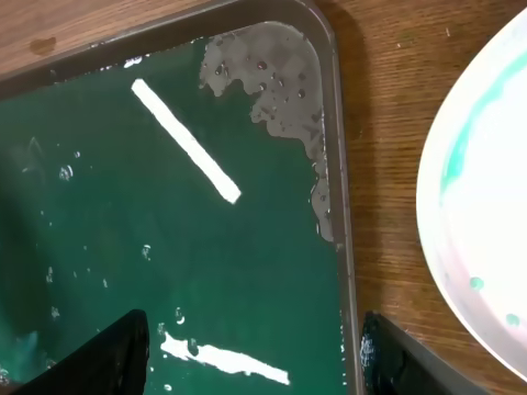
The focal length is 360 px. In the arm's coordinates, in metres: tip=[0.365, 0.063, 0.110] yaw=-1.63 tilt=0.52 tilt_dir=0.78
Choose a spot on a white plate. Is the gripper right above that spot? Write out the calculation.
White plate: at (513, 184)
Where the gripper would land: (337, 240)
Gap right in the image: about 0.081 m
Gap up in the image: about 0.035 m
Image right, in the arm's axes = (cos(yaw), sin(yaw)) = (cos(-1.63), sin(-1.63)) = (-0.059, -0.998)
Image up, in the arm's axes = (-sin(yaw), cos(yaw)) = (0.998, -0.059)
Move = gap right * image right + gap up * image up = 0.081 * (-0.059, -0.998) + 0.035 * (0.998, -0.059) = (0.030, -0.083) m
Goal = tip + move = (0.365, 0.063) + (0.030, -0.083) = (0.395, -0.020) m
Distance to move = sqrt(0.030^2 + (-0.083)^2) = 0.088 m
Lined up (within 0.02 m)? 0.088 >= 0.02, so no
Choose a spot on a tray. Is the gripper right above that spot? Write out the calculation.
Tray: at (217, 18)
Where the gripper would land: (337, 240)
Gap right in the image: about -0.073 m
Gap up in the image: about 0.132 m
Image right, in the arm's axes = (cos(yaw), sin(yaw)) = (cos(-1.63), sin(-1.63)) = (-0.059, -0.998)
Image up, in the arm's axes = (-sin(yaw), cos(yaw)) = (0.998, -0.059)
Move = gap right * image right + gap up * image up = -0.073 * (-0.059, -0.998) + 0.132 * (0.998, -0.059) = (0.136, 0.065) m
Goal = tip + move = (0.365, 0.063) + (0.136, 0.065) = (0.501, 0.128) m
Distance to move = sqrt(0.136^2 + 0.065^2) = 0.151 m
Lined up (within 0.02 m)? 0.151 >= 0.02, so no
